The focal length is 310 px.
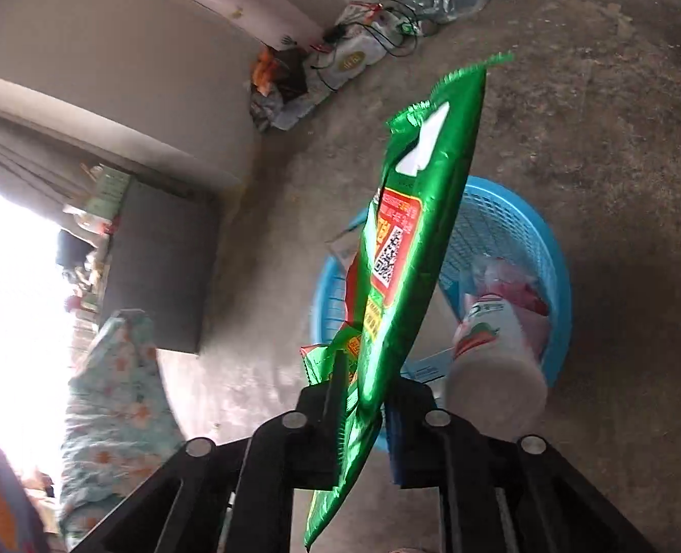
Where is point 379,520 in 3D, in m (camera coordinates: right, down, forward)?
(0.062, 0.433, 0.432)

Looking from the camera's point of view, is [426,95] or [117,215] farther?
[117,215]

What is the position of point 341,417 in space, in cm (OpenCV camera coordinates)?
(0.0, 4.1, 8.5)

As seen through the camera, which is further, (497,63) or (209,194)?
(209,194)

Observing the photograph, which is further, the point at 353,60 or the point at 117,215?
the point at 117,215

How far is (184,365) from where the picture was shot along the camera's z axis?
1.149 metres

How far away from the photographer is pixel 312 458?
0.225 feet

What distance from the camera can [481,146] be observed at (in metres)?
0.484

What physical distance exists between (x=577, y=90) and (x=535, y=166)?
194 millimetres

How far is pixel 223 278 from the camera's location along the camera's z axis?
1.037 m

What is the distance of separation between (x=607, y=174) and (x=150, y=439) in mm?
769

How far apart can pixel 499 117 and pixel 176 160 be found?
1.050 m

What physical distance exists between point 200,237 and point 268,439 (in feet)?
3.917

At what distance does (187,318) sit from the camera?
1.063 meters

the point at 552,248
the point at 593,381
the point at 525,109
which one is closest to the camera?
the point at 552,248

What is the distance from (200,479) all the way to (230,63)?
141.4 cm

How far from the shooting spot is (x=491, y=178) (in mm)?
458

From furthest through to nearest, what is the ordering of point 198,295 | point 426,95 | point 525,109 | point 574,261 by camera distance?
point 198,295
point 426,95
point 525,109
point 574,261

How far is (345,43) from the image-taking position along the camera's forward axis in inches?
29.23

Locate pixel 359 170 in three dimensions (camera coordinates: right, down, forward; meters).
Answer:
(0.042, -0.241, 0.688)

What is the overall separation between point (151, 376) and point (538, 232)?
1.883 feet

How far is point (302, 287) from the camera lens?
0.721m

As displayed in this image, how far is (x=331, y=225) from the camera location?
0.707m
